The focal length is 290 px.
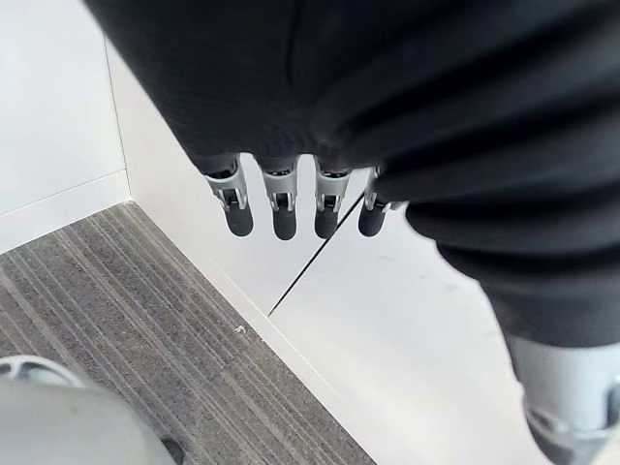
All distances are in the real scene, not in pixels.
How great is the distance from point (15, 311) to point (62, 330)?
0.080 metres

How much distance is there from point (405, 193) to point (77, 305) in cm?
64.4

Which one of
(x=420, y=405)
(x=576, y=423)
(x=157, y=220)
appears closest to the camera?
(x=576, y=423)

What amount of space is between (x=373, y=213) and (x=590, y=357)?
0.094m

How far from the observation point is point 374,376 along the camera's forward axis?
401 millimetres

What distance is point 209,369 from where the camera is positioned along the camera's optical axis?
552 millimetres

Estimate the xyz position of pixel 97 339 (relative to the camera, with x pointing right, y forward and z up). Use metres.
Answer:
(-0.380, 0.510, -0.178)

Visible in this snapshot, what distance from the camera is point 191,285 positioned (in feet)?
2.005

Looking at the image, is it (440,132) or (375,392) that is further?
(375,392)

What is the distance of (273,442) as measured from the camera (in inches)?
21.20

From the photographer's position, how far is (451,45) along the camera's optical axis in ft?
0.159

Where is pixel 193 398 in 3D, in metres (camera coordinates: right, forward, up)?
(-0.219, 0.523, -0.288)

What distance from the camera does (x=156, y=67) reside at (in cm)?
6.1

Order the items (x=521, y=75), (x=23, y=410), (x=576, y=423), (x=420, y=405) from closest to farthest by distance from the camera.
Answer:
(x=521, y=75) → (x=576, y=423) → (x=23, y=410) → (x=420, y=405)

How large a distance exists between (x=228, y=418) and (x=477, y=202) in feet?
1.980

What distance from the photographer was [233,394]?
548 mm

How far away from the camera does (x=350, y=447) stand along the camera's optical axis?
579 millimetres

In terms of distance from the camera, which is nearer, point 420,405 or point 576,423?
point 576,423

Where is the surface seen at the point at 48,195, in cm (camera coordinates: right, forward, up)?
(-43.0, 47.3, 6.8)

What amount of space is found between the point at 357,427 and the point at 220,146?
60.1cm

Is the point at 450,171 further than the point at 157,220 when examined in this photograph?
No

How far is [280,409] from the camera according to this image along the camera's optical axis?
0.565 metres

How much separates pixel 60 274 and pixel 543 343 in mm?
695
